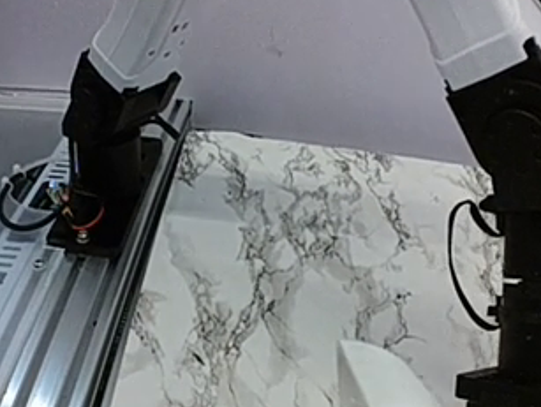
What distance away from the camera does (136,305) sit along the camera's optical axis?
0.46m

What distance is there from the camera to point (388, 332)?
18.47 inches

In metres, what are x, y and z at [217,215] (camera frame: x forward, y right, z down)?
(0.572, -0.050, 0.011)

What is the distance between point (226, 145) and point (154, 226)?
0.17 meters

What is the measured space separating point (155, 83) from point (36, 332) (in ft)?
0.71

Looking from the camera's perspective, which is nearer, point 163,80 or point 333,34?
point 163,80

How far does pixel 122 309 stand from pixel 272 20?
1.325 feet

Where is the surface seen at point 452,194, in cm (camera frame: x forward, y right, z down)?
(65.9, 20.2, -1.2)

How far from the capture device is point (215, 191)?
23.91 inches

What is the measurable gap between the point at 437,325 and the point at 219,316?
179 millimetres

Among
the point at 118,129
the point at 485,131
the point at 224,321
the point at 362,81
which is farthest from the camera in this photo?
the point at 362,81

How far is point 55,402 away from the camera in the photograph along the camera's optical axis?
37.7 centimetres

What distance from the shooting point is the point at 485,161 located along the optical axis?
1.005 ft

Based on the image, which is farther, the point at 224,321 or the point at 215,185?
the point at 215,185

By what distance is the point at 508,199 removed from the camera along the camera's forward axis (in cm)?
30.6

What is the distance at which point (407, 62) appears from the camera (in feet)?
2.38

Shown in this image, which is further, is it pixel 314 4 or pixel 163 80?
pixel 314 4

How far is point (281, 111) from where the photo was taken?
30.38 inches

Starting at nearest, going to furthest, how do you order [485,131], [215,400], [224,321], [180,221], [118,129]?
[485,131] < [215,400] < [224,321] < [118,129] < [180,221]

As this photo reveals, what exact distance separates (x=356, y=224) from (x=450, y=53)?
30.5 cm

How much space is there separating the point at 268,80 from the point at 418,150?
218 millimetres

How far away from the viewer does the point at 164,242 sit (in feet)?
1.74

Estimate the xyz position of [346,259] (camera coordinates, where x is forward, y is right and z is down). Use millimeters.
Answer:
(539, 68, 50)
